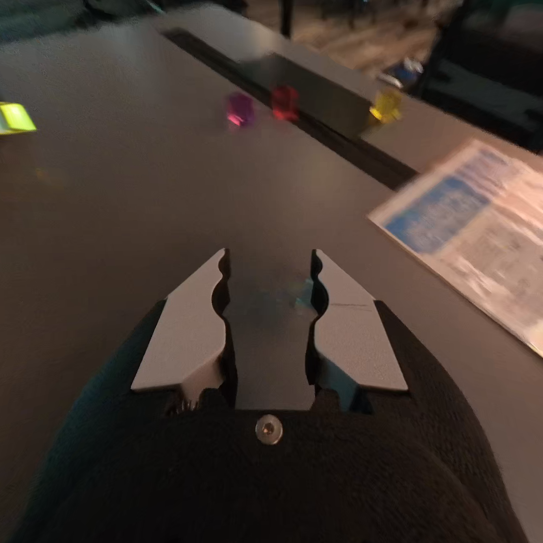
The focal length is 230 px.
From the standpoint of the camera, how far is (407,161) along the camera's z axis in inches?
10.61

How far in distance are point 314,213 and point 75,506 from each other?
0.225 meters

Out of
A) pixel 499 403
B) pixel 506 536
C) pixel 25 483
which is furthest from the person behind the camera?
pixel 499 403

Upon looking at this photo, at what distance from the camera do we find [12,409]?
0.463 feet

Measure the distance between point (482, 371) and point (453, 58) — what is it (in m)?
1.146

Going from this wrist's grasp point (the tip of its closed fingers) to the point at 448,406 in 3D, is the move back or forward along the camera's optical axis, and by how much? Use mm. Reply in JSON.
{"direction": "back", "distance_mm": 95}

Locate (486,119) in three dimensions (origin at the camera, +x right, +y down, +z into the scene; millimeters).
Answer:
(795, -560, 841)

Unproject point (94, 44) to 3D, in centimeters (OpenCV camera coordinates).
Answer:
(-30.6, -39.2, 39.3)

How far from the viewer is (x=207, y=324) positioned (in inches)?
3.22

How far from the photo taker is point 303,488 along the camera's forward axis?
0.042 m

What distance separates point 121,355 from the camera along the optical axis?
0.071 metres

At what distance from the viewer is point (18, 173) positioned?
0.239m

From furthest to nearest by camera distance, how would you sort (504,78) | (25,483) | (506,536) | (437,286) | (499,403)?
(504,78) > (437,286) > (499,403) > (25,483) > (506,536)

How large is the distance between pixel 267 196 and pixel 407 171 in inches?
6.52

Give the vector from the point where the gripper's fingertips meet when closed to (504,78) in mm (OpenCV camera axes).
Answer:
(762, -619, 592)

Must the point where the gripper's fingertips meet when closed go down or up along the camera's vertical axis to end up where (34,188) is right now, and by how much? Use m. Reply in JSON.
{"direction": "up", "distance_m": 0.070}

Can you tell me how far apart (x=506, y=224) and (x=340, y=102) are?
0.851 feet

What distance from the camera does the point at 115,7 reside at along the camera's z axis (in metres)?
2.844

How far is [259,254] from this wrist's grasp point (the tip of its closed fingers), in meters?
0.050

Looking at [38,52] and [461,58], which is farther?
[461,58]

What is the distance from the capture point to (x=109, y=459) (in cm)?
4.7

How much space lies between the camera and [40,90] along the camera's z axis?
0.318 metres

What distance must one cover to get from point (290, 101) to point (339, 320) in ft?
1.015

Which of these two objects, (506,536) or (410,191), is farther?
(410,191)

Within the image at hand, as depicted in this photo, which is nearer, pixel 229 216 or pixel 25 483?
pixel 25 483

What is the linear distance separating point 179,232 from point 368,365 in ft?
0.634

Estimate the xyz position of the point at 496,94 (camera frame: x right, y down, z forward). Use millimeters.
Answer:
(773, -610, 783)
